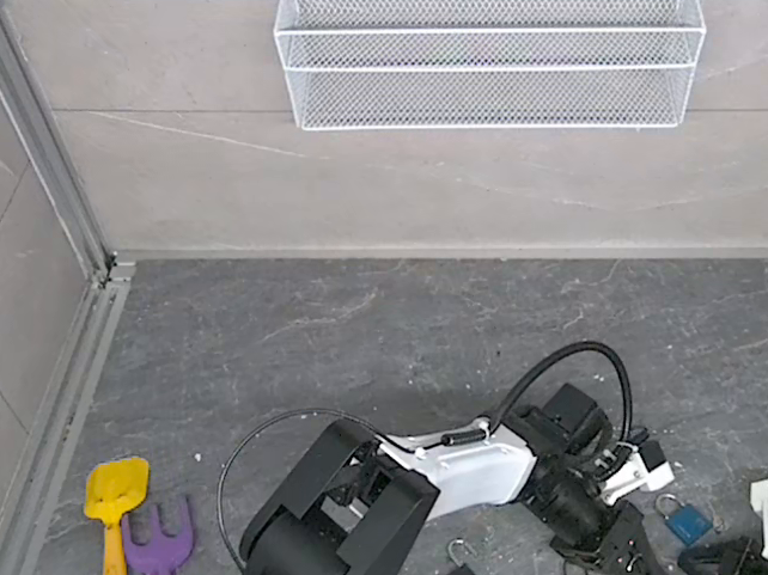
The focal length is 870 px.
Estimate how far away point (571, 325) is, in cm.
116.1
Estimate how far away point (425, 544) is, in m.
0.956
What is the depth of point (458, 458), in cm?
67.2
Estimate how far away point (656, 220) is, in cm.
122.6
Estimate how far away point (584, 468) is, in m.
0.880
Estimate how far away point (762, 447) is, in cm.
103.4
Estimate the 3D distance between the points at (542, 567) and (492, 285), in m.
0.417
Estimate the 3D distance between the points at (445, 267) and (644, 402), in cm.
34.1
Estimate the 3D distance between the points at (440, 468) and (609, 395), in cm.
48.7
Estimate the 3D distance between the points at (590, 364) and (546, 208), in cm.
23.3
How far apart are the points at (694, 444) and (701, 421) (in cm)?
3.8
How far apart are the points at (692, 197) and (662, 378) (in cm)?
27.2
